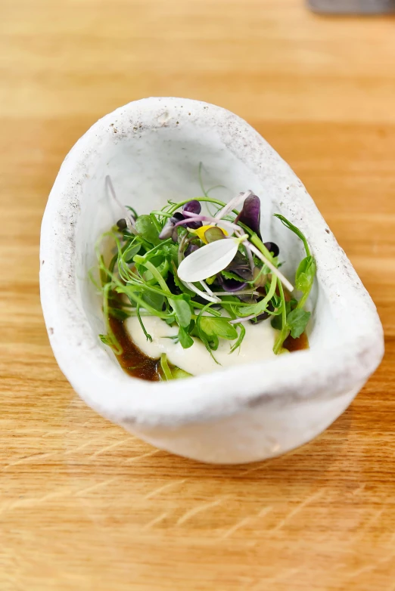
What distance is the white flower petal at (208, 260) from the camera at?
I'd say 28.3 cm.
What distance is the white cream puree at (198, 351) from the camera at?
I'd say 29.3 cm.
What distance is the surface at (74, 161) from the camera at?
I'd say 30.2 cm.
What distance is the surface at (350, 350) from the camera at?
I'd say 24.6 cm.
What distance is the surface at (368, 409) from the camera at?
I'd say 31.3 cm.
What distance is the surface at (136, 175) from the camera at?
I'd say 33.8 cm.
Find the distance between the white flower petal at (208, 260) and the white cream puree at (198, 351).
Best guess: 3.5 cm.
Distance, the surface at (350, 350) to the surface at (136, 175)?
Approximately 13.8 cm.
